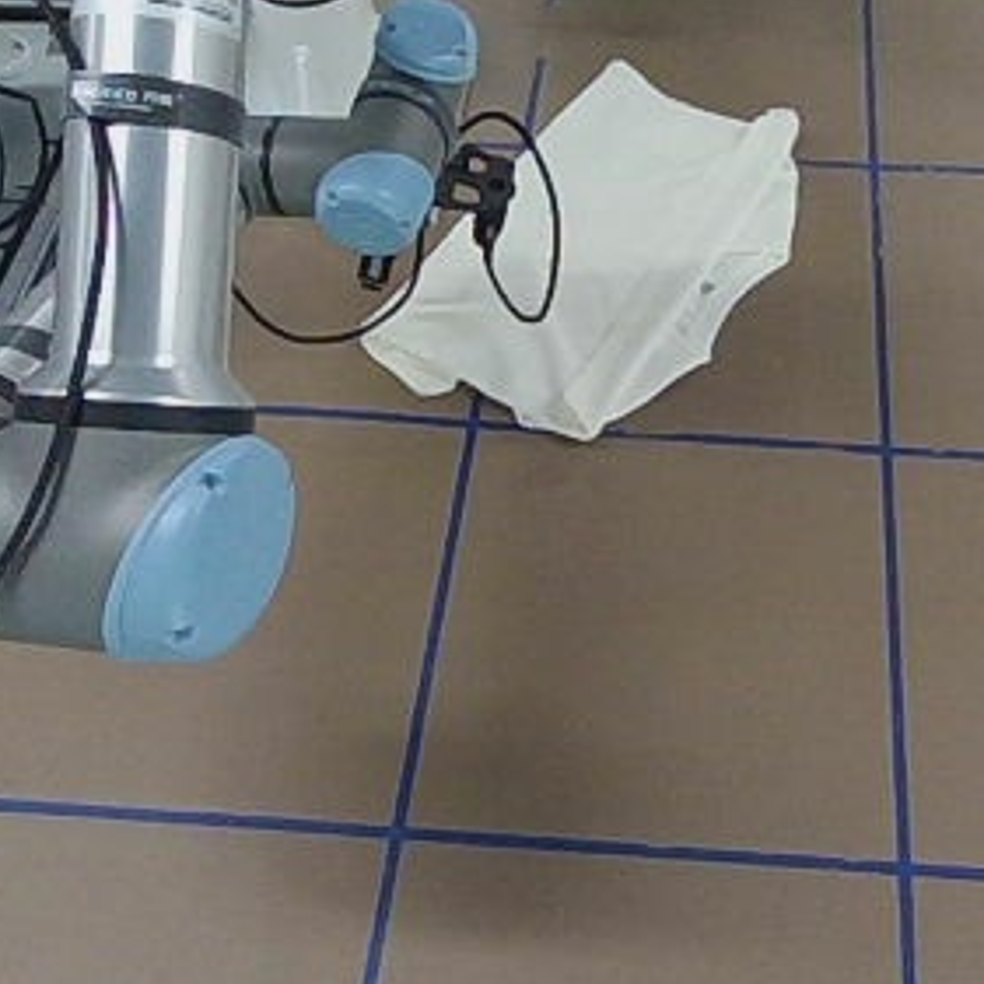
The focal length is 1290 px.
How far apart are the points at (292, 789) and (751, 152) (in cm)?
83.4
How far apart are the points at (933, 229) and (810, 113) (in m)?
0.220
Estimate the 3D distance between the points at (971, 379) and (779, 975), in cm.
61.1
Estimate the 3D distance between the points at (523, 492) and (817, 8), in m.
0.812
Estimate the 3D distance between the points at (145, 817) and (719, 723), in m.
0.464
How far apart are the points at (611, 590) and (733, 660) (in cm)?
12.5
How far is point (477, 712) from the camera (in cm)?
107.9
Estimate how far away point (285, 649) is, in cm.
111.0
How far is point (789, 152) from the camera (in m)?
1.449
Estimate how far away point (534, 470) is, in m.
1.220
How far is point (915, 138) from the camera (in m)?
1.492
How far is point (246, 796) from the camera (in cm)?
103.5
